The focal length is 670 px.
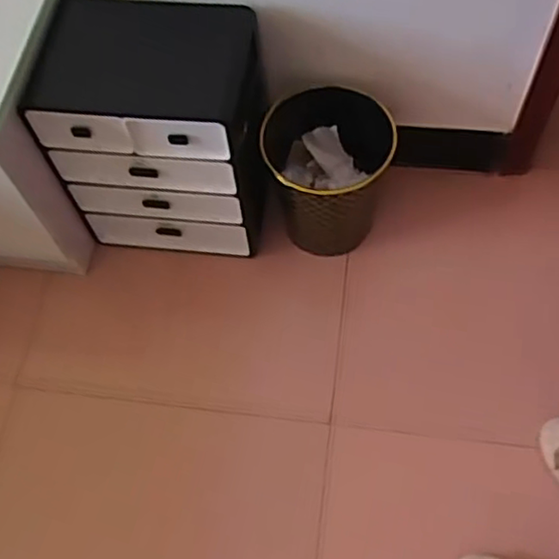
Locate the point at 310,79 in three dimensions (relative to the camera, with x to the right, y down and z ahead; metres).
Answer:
(0.056, -0.357, 1.188)

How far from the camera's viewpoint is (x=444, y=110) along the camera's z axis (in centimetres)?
125.1

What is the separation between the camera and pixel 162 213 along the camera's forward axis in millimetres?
1233

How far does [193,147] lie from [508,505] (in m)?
0.799

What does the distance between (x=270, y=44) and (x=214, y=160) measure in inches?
9.26

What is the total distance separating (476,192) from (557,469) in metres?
0.562

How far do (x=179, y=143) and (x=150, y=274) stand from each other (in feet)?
1.333

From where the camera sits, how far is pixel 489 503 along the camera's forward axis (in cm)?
113.8

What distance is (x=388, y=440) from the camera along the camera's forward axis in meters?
1.173

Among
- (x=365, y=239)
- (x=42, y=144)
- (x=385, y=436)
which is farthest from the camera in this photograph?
(x=365, y=239)

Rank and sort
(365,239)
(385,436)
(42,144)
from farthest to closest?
(365,239), (385,436), (42,144)

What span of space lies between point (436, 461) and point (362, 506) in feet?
0.494

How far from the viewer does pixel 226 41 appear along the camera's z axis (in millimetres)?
1118

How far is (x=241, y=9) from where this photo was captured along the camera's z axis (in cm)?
106.8

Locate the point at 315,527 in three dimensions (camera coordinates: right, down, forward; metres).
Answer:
(0.062, 0.432, 1.160)

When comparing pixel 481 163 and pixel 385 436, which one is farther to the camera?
pixel 481 163

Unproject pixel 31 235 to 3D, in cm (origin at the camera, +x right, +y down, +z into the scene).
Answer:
(-43.2, -7.7, 115.8)

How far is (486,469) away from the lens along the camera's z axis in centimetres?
115.0

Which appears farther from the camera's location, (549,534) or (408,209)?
(408,209)

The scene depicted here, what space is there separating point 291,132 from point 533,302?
581 mm

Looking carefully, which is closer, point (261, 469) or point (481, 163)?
point (261, 469)

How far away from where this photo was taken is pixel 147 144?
1050 mm

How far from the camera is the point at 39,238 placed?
1176mm
